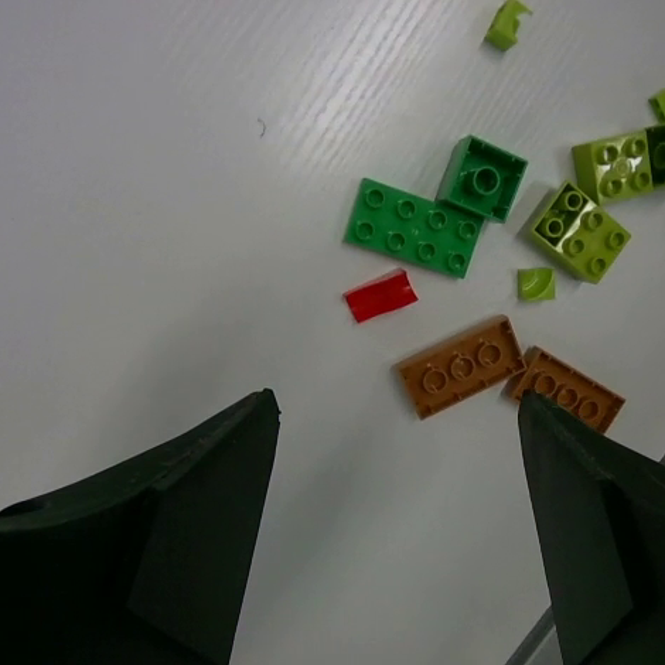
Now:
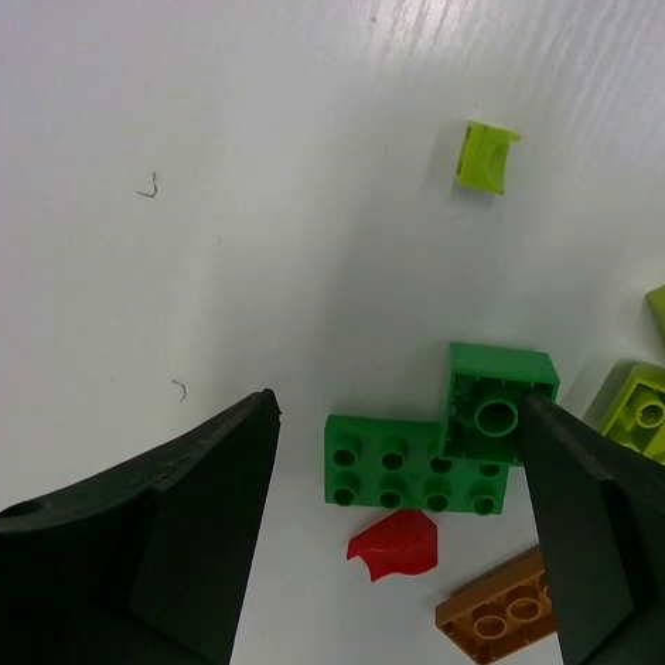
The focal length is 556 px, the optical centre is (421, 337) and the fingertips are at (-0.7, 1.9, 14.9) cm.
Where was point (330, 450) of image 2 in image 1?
[364, 192]
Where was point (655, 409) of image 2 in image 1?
[576, 197]
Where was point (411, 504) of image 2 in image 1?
[406, 254]
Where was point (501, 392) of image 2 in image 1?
[492, 162]
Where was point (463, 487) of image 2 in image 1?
[445, 245]
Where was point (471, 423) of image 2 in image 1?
[469, 182]
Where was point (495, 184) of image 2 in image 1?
[514, 35]
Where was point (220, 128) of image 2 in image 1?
out of view
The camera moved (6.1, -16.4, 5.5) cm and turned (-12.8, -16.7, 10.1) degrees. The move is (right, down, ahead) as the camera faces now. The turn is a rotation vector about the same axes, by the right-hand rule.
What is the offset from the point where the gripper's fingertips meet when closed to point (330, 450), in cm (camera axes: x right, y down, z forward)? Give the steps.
Same point in image 1: (364, 192)
Lens distortion: small
Corrected for the turn = (364, 192) rotated by (12.8, 16.7, -10.1) degrees = (491, 46)
Parallax in y = 46 - 450 = -404 px
Pixels from centre = 46 - 337 = -291 px
Depth = (focal length × move down - pixels from centre × move ahead) / parallax = (556 × (-16.4) - (-291) × 5.5) / (-404) = (-9118.4 - (-1600.5)) / (-404) = -7517.9 / (-404) = 18.6 cm
Right of the camera = (x - centre x) × depth / focal length = (330 - 421) × 18.6 / 556 = -3.0 cm
Down from the camera = (y - centre y) × depth / focal length = (450 - 337) × 18.6 / 556 = 3.8 cm
From the fingertips = (right, down, depth) - fingertips = (-3.0, 3.8, 18.6) - (-0.7, 1.9, 14.9) = (-2.3, 1.9, 3.7) cm
Between the fingers? no
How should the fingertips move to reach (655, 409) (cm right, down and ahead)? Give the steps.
Same point in image 1: (576, 197)
Lens distortion: small
Corrected for the turn = (576, 197) rotated by (12.8, 16.7, -10.1) degrees = (751, -26)
Parallax in y = -26 - 409 = -435 px
Pixels from centre = -26 - 337 = -363 px
Depth = (focal length × move down - pixels from centre × move ahead) / parallax = (556 × (-16.4) - (-363) × 5.5) / (-435) = (-9118.4 - (-1996.5)) / (-435) = -7121.9 / (-435) = 16.4 cm
Right of the camera = (x - centre x) × depth / focal length = (655 - 421) × 16.4 / 556 = 6.9 cm
Down from the camera = (y - centre y) × depth / focal length = (409 - 337) × 16.4 / 556 = 2.1 cm
From the fingertips = (right, down, depth) - fingertips = (6.9, 2.1, 16.4) - (-0.7, 1.9, 14.9) = (7.6, 0.2, 1.5) cm
Between the fingers? no
